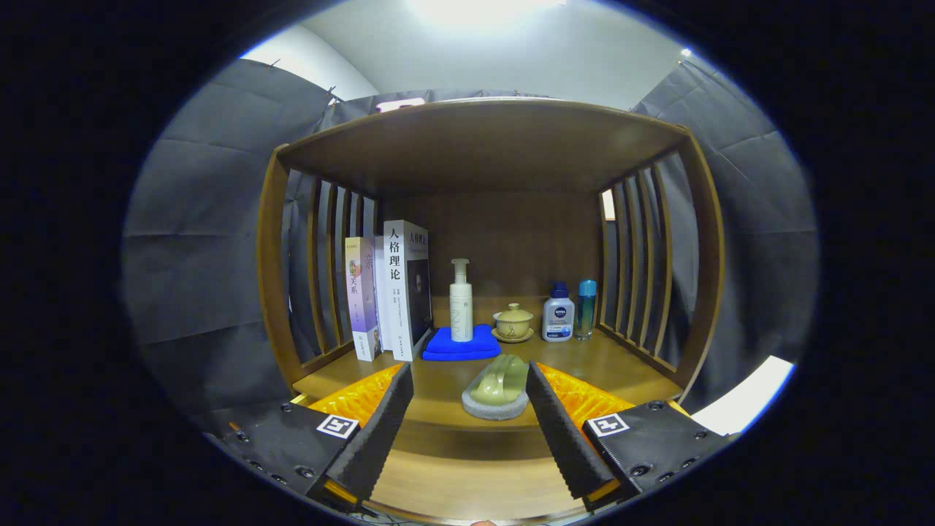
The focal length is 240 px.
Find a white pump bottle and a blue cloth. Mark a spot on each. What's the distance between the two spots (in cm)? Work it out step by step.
White pump bottle: pixel (459, 289), depth ≈ 44.6 cm
Blue cloth: pixel (443, 349), depth ≈ 39.0 cm
Difference in the image plane ≈ 11.8 cm
Depth difference = 44.6 - 39.0 = 5.6 cm
Total distance = sqrt(difference in the image plane^2 + depth difference^2) = sqrt(11.8^2 + 5.6^2) = 13.1 cm
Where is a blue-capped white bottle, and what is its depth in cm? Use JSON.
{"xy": [559, 305], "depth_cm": 43.9}
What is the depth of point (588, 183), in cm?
43.0
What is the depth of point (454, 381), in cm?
31.1
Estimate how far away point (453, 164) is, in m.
0.35
